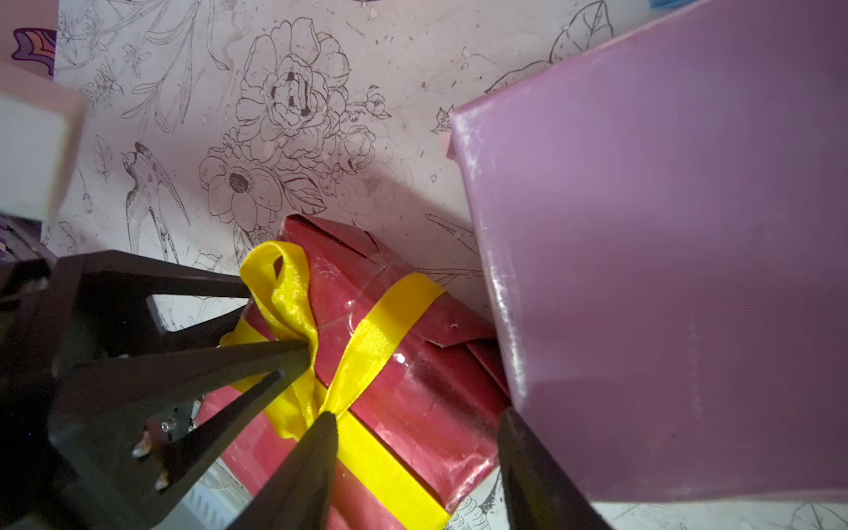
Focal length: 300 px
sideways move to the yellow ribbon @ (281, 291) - 0.061 metres left
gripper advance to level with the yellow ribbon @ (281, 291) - 0.049 metres
